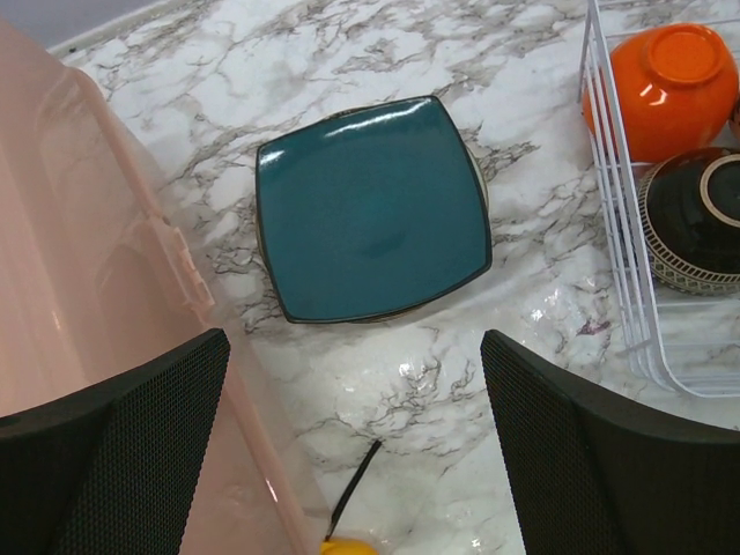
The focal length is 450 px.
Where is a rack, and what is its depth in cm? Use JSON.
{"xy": [682, 338], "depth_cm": 35.2}
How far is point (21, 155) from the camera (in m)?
0.238
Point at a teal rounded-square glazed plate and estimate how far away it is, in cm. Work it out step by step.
Location: (374, 213)
Endpoints: (260, 237), (481, 188)
Span in the image = sqrt((481 - 260)^2 + (237 - 188)^2) = 226 px
Actual span: about 18.9 cm
Distance = focal length * actual span / span in the image = 450 * 18.9 / 226 = 37.6 cm
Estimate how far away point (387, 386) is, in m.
0.375
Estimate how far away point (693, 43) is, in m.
0.326
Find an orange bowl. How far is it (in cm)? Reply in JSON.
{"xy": [674, 69], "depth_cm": 32.2}
